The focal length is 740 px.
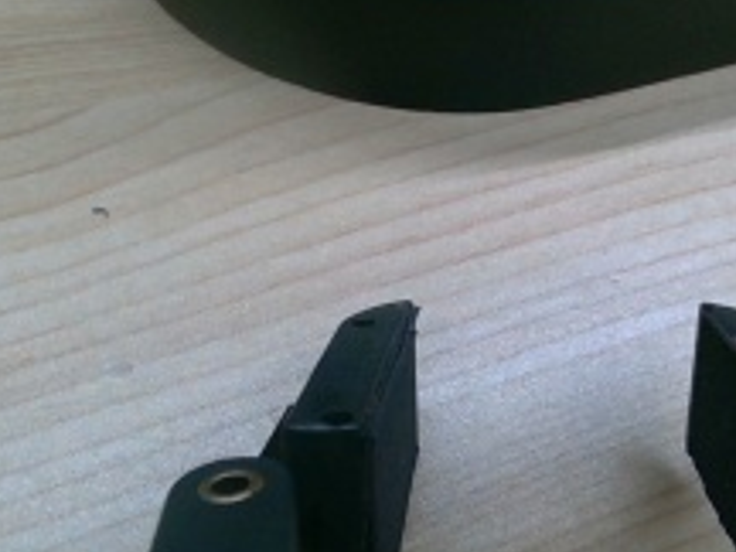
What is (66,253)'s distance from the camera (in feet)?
0.425

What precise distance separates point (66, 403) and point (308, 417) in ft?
0.189

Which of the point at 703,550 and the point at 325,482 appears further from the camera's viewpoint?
the point at 703,550

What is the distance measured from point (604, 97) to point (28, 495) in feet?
0.402

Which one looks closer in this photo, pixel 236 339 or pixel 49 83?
pixel 236 339

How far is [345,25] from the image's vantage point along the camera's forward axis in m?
0.134

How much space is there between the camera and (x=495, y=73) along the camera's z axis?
0.137 meters

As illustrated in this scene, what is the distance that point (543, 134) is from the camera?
14.3 cm

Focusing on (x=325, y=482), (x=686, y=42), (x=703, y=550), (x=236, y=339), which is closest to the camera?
(x=325, y=482)

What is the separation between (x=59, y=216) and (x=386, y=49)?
63 millimetres

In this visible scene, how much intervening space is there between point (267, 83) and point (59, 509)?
0.086 metres

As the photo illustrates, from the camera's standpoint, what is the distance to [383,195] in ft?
0.442

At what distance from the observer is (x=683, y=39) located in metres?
0.141

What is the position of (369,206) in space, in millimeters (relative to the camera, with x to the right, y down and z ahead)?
(1, -12, 134)

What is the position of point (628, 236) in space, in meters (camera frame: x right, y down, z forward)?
(0.047, -0.007, 0.128)

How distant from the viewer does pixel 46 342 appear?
0.395 ft

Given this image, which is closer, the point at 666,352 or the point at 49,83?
the point at 666,352

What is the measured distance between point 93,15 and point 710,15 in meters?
0.123

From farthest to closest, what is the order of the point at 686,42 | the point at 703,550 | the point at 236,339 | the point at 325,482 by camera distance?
the point at 686,42
the point at 236,339
the point at 703,550
the point at 325,482

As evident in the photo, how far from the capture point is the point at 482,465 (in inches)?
4.16

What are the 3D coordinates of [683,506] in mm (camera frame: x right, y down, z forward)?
(46, 34, 101)

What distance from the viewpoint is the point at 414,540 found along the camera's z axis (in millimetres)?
100

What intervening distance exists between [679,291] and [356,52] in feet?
0.235
